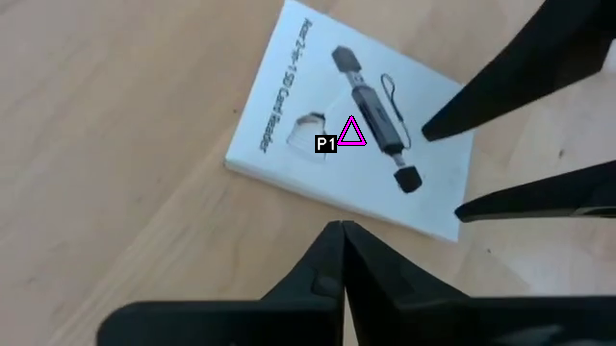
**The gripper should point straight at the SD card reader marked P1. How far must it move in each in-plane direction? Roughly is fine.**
1 centimeter right / 3 centimeters up

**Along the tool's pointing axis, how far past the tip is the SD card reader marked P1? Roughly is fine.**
Around 4 centimeters

